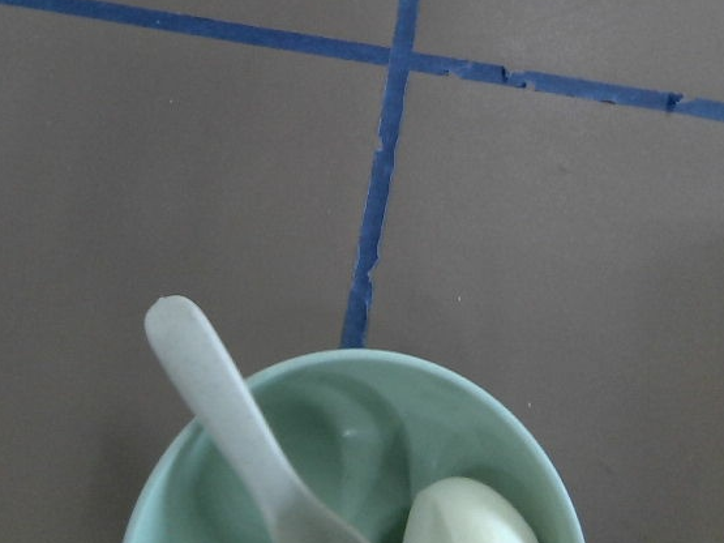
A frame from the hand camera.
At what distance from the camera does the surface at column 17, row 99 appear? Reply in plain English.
In camera coordinates, the surface at column 17, row 99 has a depth of 26.4 centimetres.
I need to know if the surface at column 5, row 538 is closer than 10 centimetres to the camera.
nope
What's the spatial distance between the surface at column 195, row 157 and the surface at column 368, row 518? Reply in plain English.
Measured in 3D, the distance from the surface at column 195, row 157 to the surface at column 368, row 518 is 16.4 centimetres.
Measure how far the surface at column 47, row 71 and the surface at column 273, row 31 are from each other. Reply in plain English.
The surface at column 47, row 71 and the surface at column 273, row 31 are 10.3 centimetres apart.
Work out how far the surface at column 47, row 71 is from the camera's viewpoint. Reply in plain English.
From the viewpoint of this photo, the surface at column 47, row 71 is 26.8 centimetres away.
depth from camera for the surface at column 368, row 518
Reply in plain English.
In camera coordinates, the surface at column 368, row 518 has a depth of 22.2 centimetres.
